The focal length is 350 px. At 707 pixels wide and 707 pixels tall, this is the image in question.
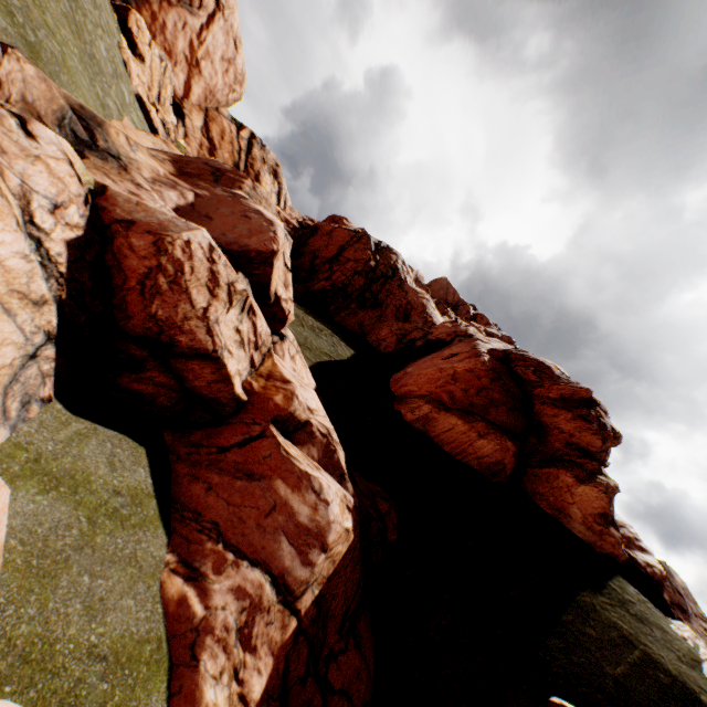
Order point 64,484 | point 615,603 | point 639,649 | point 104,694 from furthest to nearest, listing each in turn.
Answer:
point 615,603 > point 639,649 > point 64,484 > point 104,694

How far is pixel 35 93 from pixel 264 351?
32.1ft

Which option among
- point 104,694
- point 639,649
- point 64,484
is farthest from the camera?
point 639,649

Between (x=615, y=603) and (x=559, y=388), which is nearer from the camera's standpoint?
(x=615, y=603)

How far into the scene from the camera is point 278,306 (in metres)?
15.1

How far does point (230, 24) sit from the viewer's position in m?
45.1

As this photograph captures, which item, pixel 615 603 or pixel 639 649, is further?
pixel 615 603

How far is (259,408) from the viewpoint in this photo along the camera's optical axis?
1166cm

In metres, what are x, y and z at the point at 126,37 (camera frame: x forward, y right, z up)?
(29.86, -19.18, 26.73)

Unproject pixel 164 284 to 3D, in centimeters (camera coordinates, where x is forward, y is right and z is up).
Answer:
(927, -497, 181)

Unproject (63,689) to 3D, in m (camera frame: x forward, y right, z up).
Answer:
(5.31, -4.35, -5.05)

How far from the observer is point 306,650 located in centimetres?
885

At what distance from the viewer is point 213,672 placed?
6.92m

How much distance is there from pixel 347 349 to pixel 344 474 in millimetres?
15386

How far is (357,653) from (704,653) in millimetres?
13394

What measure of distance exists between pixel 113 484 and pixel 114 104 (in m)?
21.3

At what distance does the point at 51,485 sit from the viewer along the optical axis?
22.5 ft

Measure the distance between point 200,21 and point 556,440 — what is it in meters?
57.8

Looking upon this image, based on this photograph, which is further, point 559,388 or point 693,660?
point 559,388

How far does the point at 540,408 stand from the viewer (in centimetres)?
2078

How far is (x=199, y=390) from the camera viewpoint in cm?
1042

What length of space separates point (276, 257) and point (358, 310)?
2210 cm

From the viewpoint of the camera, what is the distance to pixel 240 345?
38.7 feet
